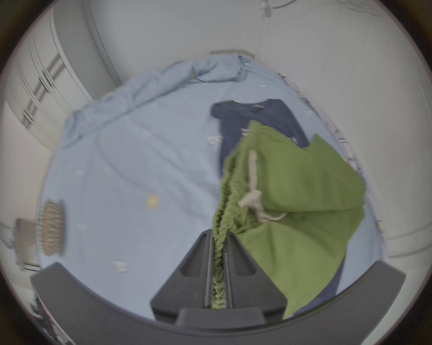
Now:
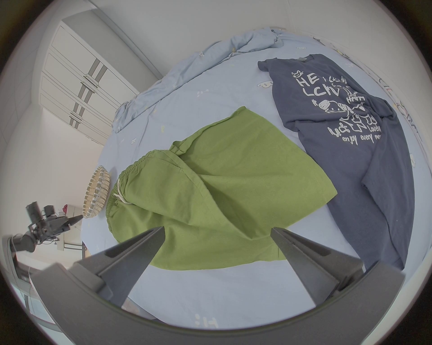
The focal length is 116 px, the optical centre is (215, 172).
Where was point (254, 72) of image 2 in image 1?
[205, 118]
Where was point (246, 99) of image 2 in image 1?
[190, 159]
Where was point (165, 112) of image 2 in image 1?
[110, 147]
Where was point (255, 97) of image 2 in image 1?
[200, 157]
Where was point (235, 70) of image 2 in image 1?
[188, 107]
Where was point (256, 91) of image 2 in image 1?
[202, 148]
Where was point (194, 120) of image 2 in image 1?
[137, 173]
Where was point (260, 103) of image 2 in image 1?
[202, 168]
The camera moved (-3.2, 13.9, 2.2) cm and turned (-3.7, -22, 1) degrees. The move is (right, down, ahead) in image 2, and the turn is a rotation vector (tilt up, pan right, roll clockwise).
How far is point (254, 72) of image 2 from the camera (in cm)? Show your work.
Same point in image 1: (205, 118)
Lens distortion: too large to triangulate
Estimated depth ≈ 31.3 cm
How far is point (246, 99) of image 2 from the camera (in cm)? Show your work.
Same point in image 1: (190, 159)
Lens distortion: too large to triangulate
Estimated depth ≈ 27.2 cm
